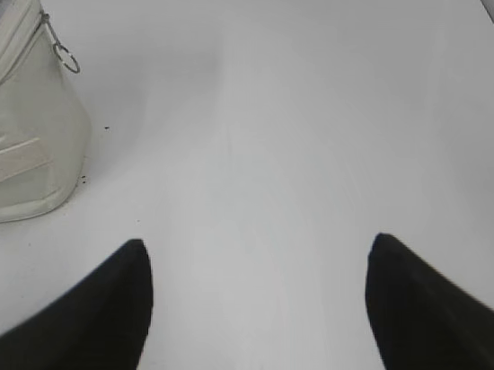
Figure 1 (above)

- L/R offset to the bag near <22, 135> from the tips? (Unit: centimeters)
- Best guess: 16.8 cm left.
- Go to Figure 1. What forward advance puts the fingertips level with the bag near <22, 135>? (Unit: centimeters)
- Close to 21.1 cm.
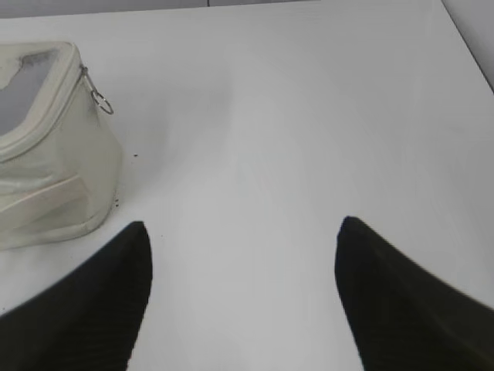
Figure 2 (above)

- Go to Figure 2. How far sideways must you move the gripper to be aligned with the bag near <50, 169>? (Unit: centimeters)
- Approximately 15.7 cm left.
